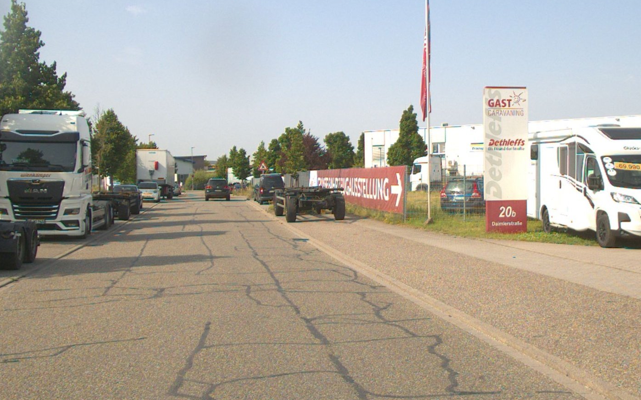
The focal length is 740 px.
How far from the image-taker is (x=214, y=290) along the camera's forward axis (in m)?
11.5

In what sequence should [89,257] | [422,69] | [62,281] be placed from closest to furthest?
[62,281] < [89,257] < [422,69]

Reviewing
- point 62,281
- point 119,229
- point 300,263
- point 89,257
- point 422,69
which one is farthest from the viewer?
point 119,229

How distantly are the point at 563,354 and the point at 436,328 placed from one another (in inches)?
70.7

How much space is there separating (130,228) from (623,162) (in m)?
19.0

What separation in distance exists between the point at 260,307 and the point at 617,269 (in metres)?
6.37

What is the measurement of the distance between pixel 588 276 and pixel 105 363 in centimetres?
795

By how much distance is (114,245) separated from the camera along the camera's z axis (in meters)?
21.6

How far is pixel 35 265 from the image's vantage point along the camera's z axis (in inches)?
638

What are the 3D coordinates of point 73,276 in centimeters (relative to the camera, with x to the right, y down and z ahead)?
(-463, 137, 1418)

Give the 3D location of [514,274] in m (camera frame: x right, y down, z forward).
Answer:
(3.22, 1.18, 12.16)

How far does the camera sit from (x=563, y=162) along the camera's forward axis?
816 inches

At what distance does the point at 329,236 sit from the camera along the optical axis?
22.7 meters

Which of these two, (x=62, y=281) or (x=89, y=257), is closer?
(x=62, y=281)

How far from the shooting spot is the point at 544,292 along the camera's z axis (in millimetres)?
10158

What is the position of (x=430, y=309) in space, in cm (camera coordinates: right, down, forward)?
(145, 138, 970)

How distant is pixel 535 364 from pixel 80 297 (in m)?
7.17

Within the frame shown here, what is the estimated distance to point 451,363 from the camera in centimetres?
675

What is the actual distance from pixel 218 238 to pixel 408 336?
51.1ft

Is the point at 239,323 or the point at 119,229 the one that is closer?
the point at 239,323

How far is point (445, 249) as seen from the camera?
55.9ft

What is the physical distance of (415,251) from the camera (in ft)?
55.5

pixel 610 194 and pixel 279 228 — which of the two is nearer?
pixel 610 194
